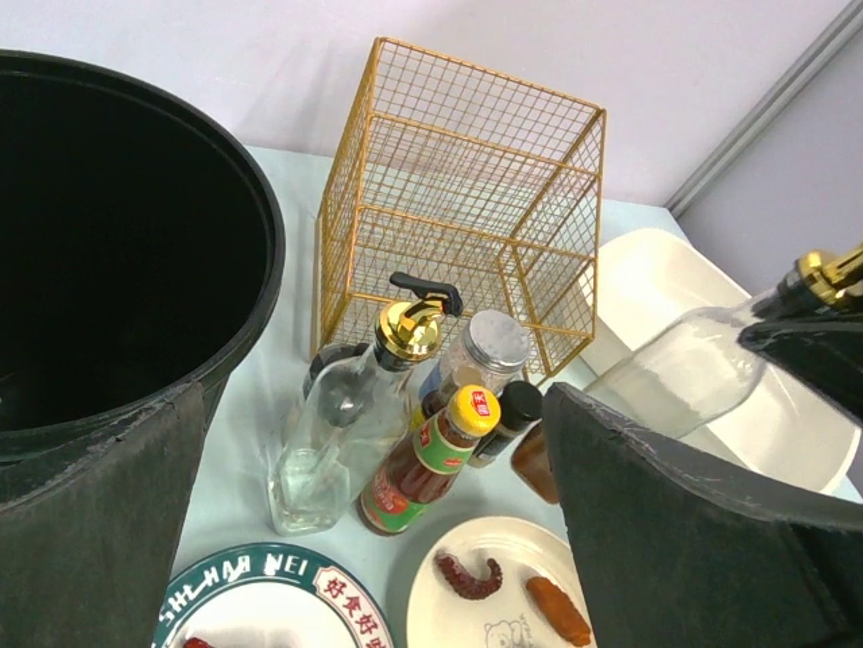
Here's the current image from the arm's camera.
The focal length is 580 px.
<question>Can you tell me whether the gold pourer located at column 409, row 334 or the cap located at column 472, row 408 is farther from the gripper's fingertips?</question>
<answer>The cap</answer>
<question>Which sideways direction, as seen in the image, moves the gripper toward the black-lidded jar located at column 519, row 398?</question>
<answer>Right</answer>
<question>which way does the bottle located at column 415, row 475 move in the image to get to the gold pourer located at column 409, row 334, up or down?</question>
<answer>Up</answer>
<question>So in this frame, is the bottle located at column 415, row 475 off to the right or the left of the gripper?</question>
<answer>Right</answer>
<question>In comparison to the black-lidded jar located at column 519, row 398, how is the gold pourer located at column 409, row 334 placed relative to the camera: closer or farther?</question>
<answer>Closer</answer>
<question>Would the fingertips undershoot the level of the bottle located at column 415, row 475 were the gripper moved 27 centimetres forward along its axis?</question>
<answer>No</answer>
